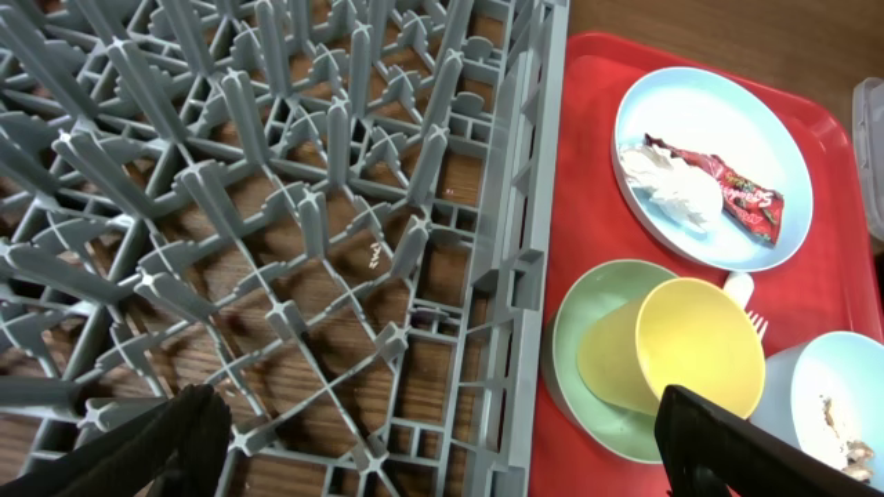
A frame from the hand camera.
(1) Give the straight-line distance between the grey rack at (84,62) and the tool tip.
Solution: Approx. 32.8 cm
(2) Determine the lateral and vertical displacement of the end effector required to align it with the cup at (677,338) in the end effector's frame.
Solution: Right by 14.3 cm, down by 9.6 cm
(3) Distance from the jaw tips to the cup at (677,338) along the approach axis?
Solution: Approx. 15.0 cm
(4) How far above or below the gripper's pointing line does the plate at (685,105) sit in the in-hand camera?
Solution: Up by 1.4 cm
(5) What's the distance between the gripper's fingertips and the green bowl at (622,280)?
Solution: Approx. 23.9 cm
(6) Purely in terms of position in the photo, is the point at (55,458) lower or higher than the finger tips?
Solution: Lower
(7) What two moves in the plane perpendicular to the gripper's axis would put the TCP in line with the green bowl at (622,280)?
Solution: Right by 12.1 cm, down by 7.9 cm
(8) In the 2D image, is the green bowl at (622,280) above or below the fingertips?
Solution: Above
